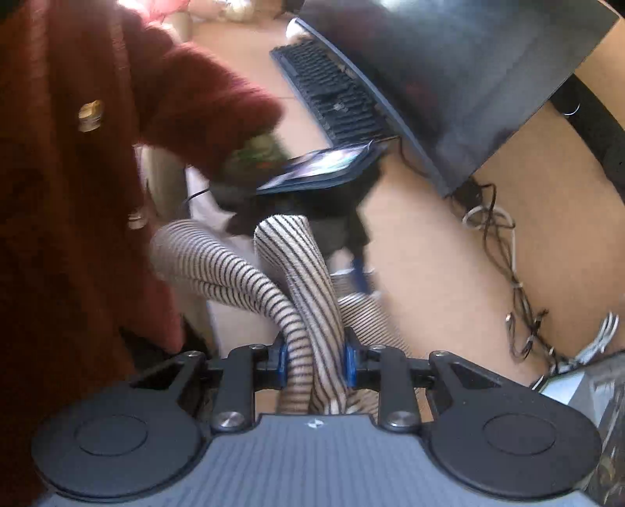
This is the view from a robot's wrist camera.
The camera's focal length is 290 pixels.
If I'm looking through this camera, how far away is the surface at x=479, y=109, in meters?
0.327m.
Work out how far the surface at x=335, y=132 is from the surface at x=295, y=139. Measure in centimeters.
7.6cm.
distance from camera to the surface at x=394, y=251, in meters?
0.440m.
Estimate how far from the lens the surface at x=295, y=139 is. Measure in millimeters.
486mm.
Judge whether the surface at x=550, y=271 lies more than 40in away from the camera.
No.
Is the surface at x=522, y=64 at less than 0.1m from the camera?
No.
